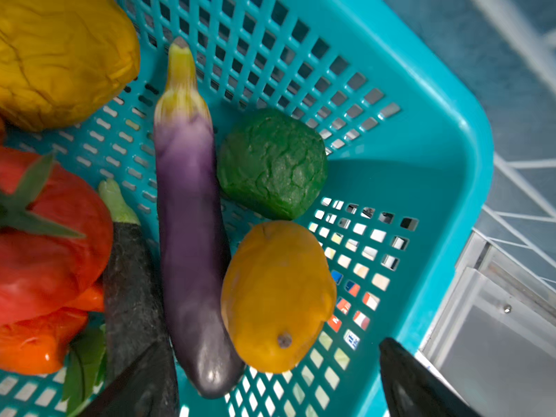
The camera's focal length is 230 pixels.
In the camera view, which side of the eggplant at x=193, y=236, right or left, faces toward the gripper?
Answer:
right
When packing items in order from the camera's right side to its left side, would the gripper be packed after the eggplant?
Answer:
no
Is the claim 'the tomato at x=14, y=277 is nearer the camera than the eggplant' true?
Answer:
yes
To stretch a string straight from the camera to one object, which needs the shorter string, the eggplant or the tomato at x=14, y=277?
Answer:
the tomato
